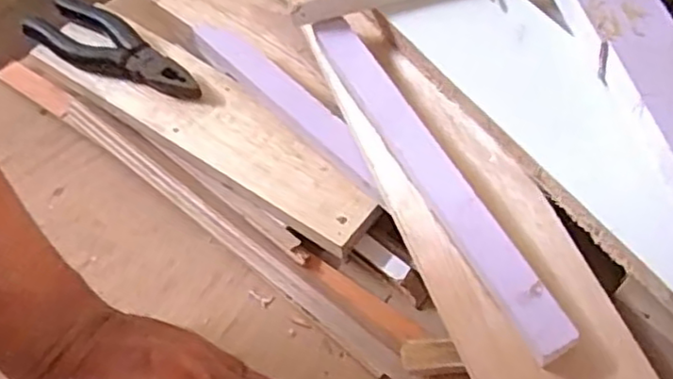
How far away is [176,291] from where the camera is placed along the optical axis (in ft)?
1.459

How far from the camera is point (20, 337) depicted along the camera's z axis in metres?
0.340

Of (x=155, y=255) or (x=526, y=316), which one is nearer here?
(x=526, y=316)

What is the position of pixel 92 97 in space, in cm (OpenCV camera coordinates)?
(-17.8, -6.7, 50.9)

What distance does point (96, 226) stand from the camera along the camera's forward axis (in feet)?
1.566

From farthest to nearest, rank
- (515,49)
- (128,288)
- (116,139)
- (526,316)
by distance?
(116,139) → (128,288) → (515,49) → (526,316)

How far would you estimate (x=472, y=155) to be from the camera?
396 mm

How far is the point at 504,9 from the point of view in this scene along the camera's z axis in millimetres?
423

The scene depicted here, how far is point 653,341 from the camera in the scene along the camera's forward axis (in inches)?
13.52

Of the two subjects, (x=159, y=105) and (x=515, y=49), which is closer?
(x=515, y=49)

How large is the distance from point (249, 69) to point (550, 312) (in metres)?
0.270

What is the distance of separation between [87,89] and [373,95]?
23.1cm

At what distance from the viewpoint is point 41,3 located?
186.1 cm

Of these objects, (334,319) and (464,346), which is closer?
(464,346)

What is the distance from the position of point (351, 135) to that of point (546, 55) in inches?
5.23

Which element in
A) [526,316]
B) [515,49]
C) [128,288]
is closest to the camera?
[526,316]

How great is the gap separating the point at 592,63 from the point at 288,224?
21.7cm

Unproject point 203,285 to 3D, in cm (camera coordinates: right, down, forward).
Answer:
(-8.8, 6.4, 44.5)

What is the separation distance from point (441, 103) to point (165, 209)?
20.7 cm

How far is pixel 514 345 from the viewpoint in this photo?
0.328 m

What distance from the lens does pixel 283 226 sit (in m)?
0.447

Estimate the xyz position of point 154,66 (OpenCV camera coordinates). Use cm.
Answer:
(-12.9, -8.7, 49.0)

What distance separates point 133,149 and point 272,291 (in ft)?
0.497
